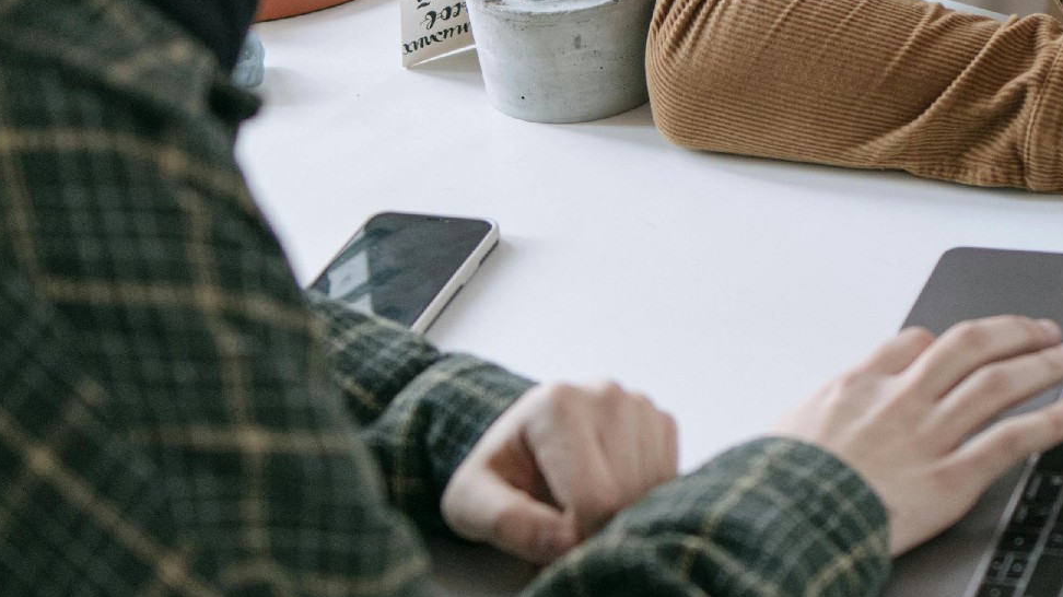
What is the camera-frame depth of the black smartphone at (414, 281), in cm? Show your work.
Edge pixels: (308, 289), (497, 232)
Actual size across the line of sight: about 10.9 cm
Size in the image = sqrt((497 - 308)^2 + (289 - 232)^2) = 197 px
Focal length: about 2200 px
Distance from the camera = focal length * actual size / size in the image = 2200 * 10.9 / 197 = 121.7 cm
